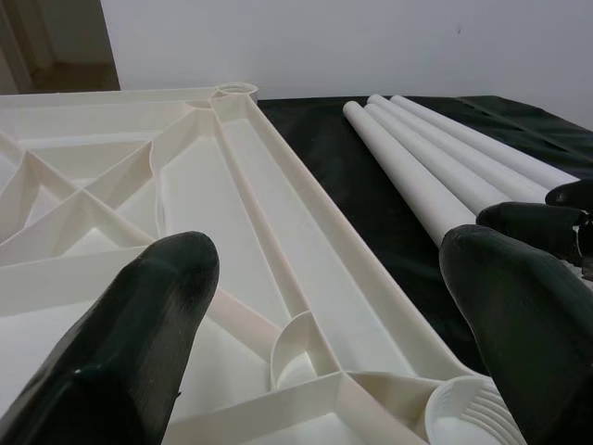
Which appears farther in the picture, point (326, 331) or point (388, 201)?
point (388, 201)

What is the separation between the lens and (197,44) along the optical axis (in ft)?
1.45

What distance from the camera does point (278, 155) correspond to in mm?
334

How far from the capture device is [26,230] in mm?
227

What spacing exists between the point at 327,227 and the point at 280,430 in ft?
0.43

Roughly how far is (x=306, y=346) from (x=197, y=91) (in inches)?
13.89

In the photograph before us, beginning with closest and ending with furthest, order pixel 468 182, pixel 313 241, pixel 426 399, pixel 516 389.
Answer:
pixel 516 389
pixel 426 399
pixel 313 241
pixel 468 182

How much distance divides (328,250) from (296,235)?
0.03 meters

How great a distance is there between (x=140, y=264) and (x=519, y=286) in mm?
73

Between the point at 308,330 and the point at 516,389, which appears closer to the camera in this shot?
the point at 516,389

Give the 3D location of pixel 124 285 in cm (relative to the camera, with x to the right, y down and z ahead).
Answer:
(-3.2, 1.2, 6.8)

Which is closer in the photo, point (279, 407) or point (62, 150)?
point (279, 407)

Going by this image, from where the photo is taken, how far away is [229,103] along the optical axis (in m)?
0.42

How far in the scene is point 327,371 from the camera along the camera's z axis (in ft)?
0.56

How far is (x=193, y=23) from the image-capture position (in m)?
0.43

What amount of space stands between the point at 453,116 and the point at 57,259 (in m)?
0.52

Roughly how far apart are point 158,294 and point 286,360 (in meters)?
0.12

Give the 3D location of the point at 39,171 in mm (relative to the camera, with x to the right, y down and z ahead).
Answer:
(-205, -39, 294)

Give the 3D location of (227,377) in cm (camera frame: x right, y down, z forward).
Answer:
(-3.4, 7.2, 17.3)

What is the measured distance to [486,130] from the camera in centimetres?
50.1

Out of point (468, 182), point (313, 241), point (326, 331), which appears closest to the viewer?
point (326, 331)

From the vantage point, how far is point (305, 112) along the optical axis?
50.5cm

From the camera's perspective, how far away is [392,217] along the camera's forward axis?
0.31 metres
